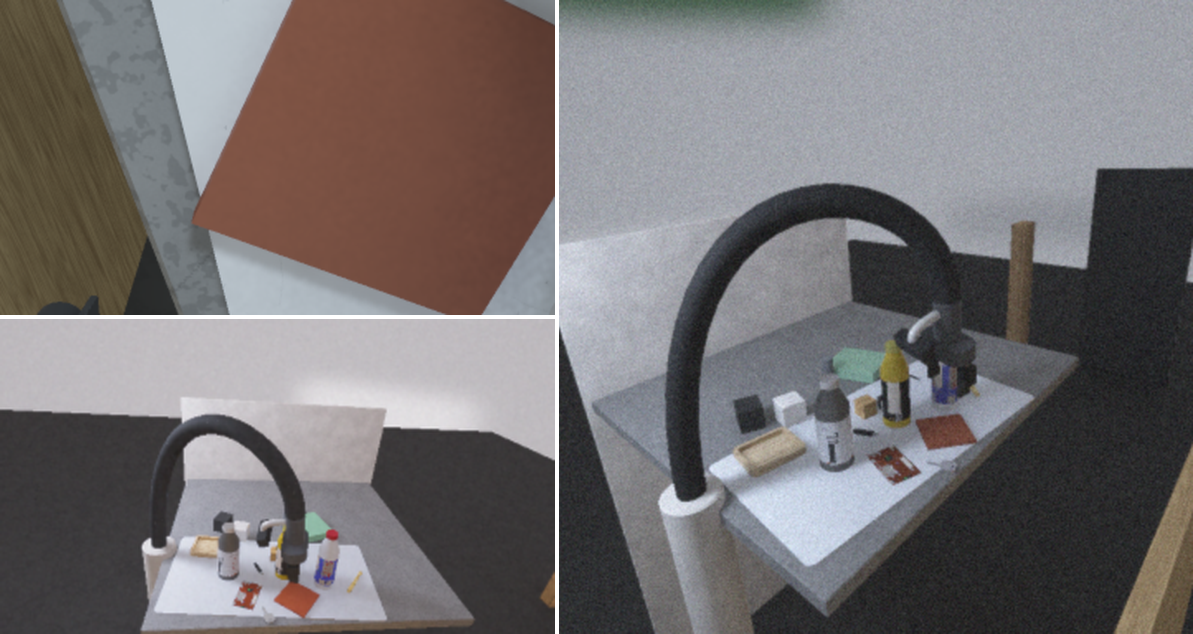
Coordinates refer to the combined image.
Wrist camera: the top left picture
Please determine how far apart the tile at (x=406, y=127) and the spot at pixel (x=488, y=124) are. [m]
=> 0.021m
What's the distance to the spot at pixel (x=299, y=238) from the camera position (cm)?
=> 21.6cm
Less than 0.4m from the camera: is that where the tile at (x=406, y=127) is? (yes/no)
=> Yes
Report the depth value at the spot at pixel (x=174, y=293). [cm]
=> 23.6cm
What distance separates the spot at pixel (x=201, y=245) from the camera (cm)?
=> 22.8cm
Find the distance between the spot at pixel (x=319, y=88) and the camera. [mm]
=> 199mm
